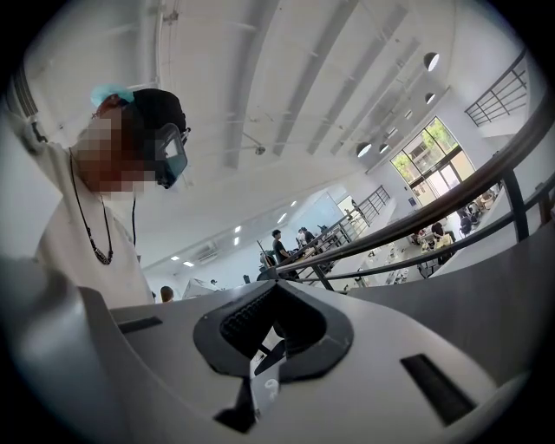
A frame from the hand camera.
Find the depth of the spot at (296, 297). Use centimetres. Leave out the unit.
8.4

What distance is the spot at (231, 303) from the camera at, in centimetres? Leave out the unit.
7.4

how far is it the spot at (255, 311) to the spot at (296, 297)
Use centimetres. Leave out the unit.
3.1

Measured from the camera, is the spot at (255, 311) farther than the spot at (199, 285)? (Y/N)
N

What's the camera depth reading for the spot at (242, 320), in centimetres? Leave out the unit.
7.0

